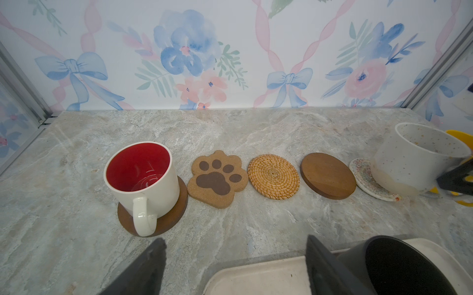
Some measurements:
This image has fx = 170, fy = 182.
Does a 200 millimeters opening suffice to grasp the paw-shaped coaster across its width?
Options: No | Yes
Answer: Yes
which is deeper the red-lined mug located at (140, 176) or the paw-shaped coaster
Options: the red-lined mug | the paw-shaped coaster
Answer: the paw-shaped coaster
Which one is closer up, the dark wooden disc located at (327, 175) or the white mug located at (417, 152)?
Options: the white mug | the dark wooden disc
Answer: the white mug
